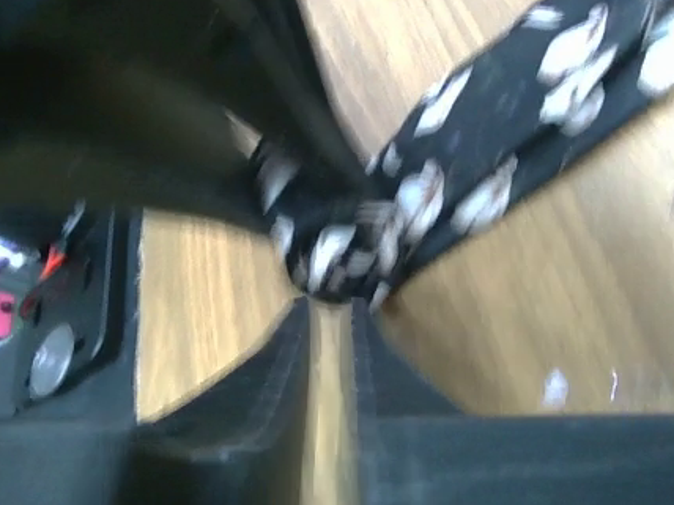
> how far apart the spot at <257, 309> and the spot at <237, 194>
In millimetres, please.
62 mm.
> Can you tell how far the spot at <237, 194> is from the camera? In millimetres, please.
148 mm.
> How far is the spot at <306, 180> to the spot at <436, 365>? In millimetres, please.
54 mm.
> how far is it the spot at <594, 58> to the spot at <170, 427>
In millimetres, please.
123 mm.
